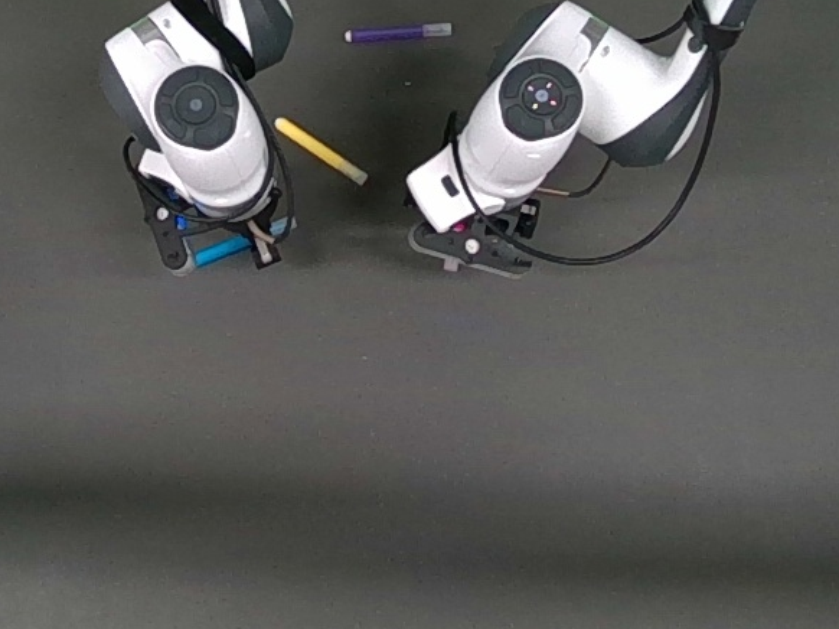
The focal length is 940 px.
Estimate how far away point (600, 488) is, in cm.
98.4
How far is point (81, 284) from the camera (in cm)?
108.1
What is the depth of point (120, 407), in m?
1.033
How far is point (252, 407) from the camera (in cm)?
102.8
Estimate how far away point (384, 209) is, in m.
1.102
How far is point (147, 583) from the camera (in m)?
0.972
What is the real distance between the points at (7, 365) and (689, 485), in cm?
74.7
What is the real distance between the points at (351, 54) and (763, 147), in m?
0.502
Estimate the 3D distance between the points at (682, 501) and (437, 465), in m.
0.254
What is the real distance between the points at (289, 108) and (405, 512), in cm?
48.5
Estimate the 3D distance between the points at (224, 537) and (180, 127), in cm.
48.2
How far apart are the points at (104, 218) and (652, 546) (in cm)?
69.7
